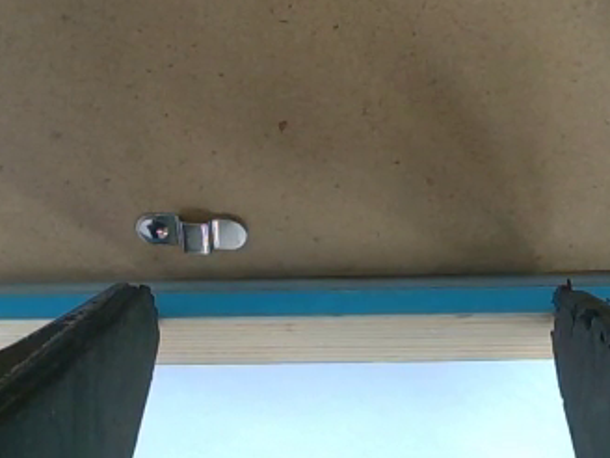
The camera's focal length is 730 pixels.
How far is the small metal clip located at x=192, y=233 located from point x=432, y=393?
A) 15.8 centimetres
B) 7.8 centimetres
B
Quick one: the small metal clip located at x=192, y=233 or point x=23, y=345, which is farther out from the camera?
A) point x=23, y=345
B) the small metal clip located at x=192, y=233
B
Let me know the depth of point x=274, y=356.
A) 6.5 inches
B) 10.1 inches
A
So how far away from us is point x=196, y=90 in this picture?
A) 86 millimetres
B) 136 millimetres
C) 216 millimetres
B
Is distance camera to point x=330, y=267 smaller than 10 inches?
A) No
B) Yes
B
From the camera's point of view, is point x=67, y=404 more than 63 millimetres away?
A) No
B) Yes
B
